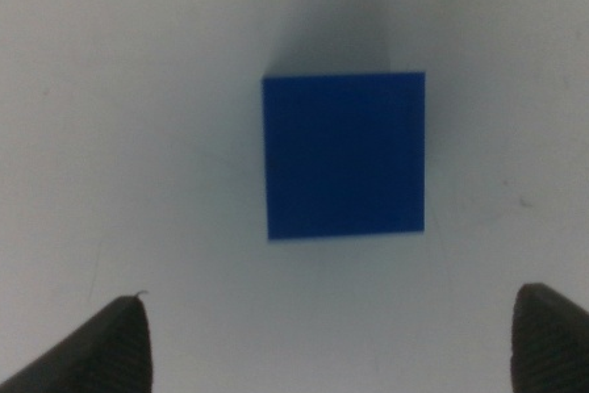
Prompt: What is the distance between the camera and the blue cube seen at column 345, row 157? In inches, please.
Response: around 7.4 inches

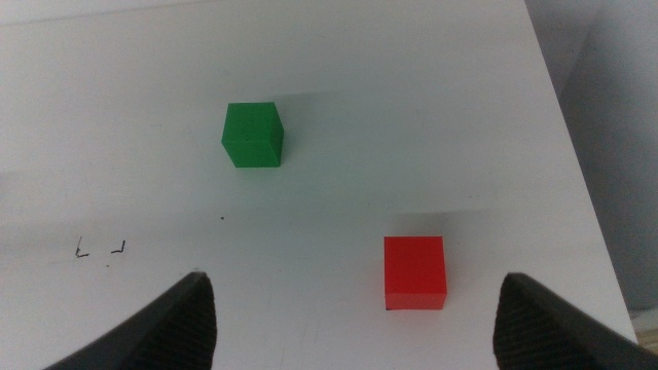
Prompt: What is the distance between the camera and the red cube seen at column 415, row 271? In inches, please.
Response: around 14.7 inches

